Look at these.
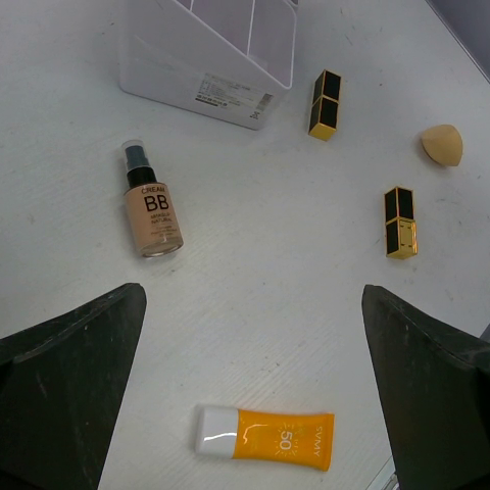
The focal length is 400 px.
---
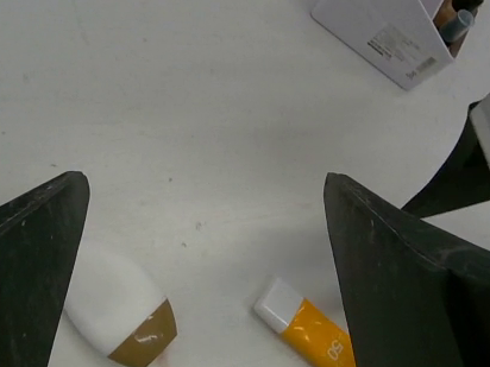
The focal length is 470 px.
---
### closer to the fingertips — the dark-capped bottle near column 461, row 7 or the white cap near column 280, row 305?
white cap

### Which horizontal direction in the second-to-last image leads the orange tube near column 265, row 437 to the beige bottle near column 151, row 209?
left

